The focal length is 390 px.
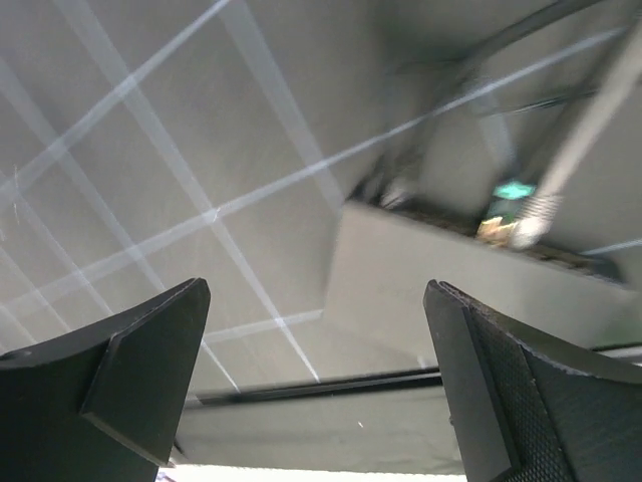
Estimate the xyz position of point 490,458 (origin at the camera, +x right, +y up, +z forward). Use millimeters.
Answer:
(41, -54, 96)

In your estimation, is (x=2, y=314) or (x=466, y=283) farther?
(x=2, y=314)

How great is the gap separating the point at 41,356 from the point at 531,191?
0.225 meters

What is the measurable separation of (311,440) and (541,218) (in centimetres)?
32.6

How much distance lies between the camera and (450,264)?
8.94 inches

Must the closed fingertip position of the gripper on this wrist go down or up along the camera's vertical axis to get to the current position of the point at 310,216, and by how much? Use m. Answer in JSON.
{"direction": "up", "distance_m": 0.035}

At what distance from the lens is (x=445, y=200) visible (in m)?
0.234

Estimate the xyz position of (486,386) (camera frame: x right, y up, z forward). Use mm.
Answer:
(42, -37, 99)

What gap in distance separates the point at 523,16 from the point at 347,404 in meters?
0.323

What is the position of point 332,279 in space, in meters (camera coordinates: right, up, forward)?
(0.007, -0.026, 0.264)

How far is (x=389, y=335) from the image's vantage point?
10.66 inches

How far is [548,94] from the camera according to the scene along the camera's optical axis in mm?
189

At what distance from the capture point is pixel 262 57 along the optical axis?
23.0cm

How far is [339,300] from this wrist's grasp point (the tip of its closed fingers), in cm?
12.5

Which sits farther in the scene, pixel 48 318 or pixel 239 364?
pixel 48 318

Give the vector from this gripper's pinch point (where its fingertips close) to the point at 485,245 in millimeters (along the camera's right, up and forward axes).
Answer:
(94, 15, 71)

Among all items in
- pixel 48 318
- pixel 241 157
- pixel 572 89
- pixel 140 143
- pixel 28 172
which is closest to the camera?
pixel 572 89

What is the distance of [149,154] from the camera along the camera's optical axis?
0.976 ft

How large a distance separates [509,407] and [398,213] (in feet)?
0.513

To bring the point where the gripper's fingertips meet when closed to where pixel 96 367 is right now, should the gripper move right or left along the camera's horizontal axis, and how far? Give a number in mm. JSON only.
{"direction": "left", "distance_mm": 41}

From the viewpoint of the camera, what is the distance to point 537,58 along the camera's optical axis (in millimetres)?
184

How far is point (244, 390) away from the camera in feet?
1.374

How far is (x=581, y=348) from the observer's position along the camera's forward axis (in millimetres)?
87

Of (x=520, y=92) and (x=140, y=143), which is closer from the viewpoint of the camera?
(x=520, y=92)

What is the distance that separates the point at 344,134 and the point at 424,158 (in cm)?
5.0

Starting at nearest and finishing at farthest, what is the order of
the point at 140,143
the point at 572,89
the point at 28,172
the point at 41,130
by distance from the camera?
the point at 572,89 < the point at 140,143 < the point at 41,130 < the point at 28,172

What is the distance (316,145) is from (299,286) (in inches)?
4.64
